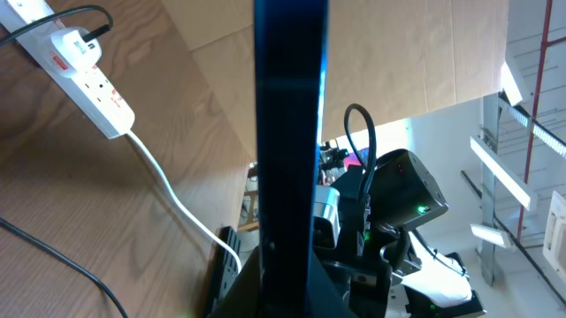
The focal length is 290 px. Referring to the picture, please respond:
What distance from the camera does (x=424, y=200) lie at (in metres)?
0.23

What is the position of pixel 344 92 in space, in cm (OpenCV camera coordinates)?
(16.7, -19.0, 81.1)

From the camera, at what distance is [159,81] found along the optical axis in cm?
60.7

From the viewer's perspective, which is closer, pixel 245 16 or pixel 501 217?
pixel 245 16

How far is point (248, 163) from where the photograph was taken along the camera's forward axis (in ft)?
3.19

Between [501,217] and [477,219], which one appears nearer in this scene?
[501,217]

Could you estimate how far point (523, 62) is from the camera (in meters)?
2.68

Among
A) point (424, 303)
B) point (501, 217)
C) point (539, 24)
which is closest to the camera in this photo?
point (424, 303)

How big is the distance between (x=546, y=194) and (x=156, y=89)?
4766 mm

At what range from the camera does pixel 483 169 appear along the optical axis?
12.376 feet

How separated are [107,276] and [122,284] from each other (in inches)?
1.04

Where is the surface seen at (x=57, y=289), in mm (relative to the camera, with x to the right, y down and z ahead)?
(-245, 140, 307)

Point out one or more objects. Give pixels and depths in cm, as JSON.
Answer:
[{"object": "socket", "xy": [93, 78], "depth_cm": 40.4}, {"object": "white adapter", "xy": [75, 49], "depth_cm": 35.0}]

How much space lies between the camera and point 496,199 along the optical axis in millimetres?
3826

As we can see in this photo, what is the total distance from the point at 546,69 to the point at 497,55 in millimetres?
2844

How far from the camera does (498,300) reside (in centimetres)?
391.4

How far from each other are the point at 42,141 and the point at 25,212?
3.43 inches

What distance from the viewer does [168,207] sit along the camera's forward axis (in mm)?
516
